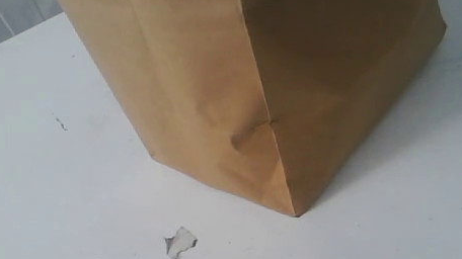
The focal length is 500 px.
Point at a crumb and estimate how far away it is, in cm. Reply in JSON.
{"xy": [180, 244], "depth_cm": 32.1}
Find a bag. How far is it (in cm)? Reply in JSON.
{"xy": [258, 66], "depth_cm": 22.8}
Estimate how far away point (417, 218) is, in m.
0.290
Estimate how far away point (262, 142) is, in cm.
26.9
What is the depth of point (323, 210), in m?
0.310
